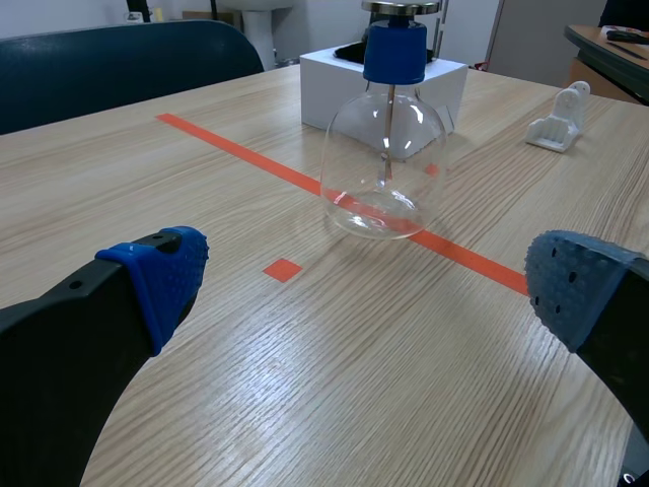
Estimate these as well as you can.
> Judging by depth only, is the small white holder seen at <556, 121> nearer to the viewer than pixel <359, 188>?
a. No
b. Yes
a.
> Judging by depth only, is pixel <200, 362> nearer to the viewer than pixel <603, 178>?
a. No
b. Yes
b.
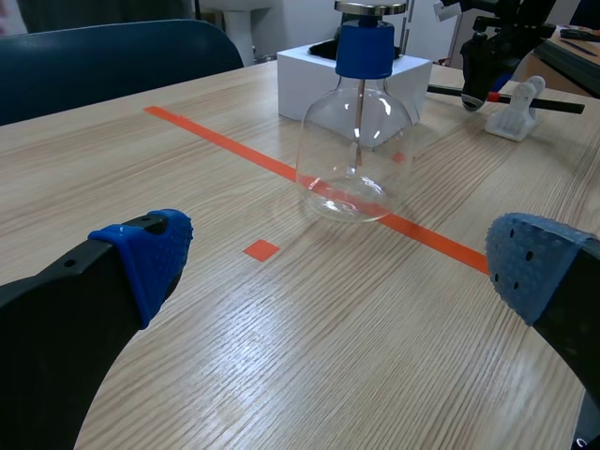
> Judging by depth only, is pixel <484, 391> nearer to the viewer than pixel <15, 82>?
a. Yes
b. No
a.
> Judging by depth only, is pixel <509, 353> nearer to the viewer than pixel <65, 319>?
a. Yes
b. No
b.
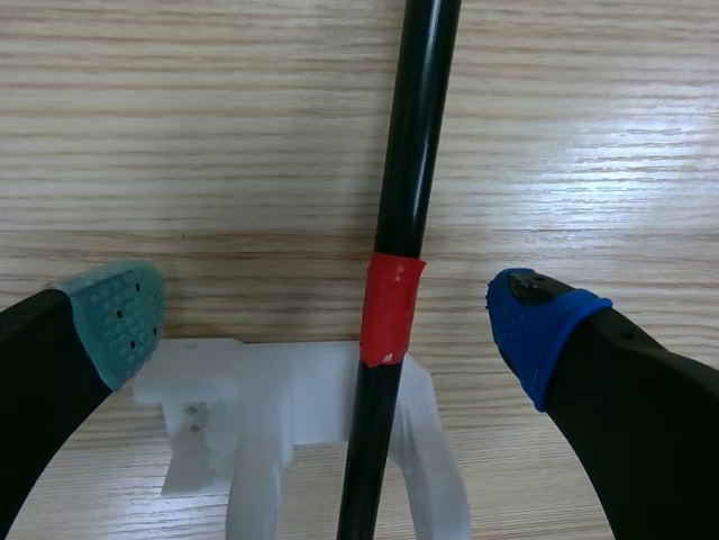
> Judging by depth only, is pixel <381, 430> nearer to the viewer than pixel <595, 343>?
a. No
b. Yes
a.
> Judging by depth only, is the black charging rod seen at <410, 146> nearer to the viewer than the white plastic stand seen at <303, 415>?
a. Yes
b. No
a.
